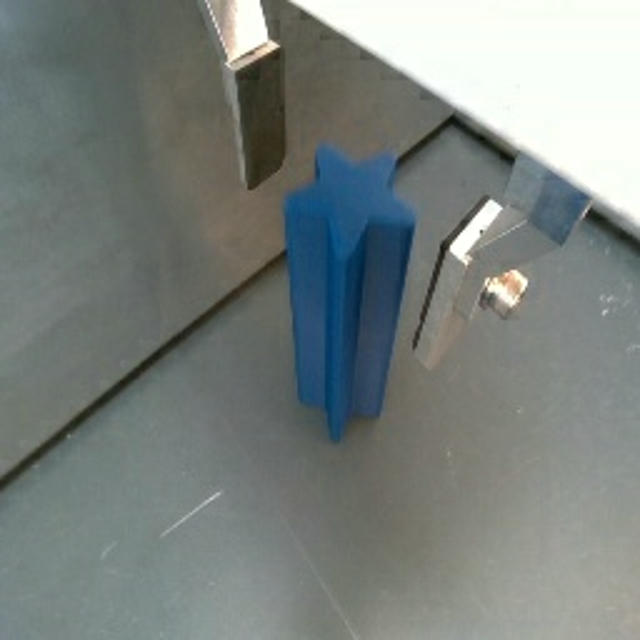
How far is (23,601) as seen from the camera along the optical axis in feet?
0.547

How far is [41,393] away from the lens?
0.627 ft

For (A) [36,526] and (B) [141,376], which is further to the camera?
(B) [141,376]

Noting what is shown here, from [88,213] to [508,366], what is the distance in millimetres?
230

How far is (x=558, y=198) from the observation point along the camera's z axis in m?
0.086

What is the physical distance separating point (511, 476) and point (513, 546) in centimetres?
2.5

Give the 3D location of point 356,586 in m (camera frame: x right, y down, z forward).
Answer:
(0.019, 0.084, 0.166)

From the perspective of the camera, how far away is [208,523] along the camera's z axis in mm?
180

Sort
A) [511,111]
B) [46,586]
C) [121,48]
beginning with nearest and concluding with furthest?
[511,111], [46,586], [121,48]

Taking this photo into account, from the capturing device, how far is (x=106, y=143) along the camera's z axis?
0.198 m

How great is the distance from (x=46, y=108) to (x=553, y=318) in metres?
0.283

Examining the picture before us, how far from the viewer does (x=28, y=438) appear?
19.0 cm

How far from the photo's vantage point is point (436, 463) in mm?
190

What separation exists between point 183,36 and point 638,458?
0.285 meters

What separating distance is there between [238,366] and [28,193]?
11.9 centimetres

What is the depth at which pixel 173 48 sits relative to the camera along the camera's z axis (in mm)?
210

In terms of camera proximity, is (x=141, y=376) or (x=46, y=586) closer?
(x=46, y=586)

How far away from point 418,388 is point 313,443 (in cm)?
6.1

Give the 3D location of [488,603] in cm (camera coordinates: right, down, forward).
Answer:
(7.4, 8.8, 16.2)

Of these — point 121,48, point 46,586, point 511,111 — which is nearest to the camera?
point 511,111

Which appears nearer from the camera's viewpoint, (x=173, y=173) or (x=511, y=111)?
(x=511, y=111)

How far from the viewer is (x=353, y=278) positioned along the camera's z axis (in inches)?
5.06

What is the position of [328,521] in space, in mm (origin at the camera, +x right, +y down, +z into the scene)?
(7, 68, 179)
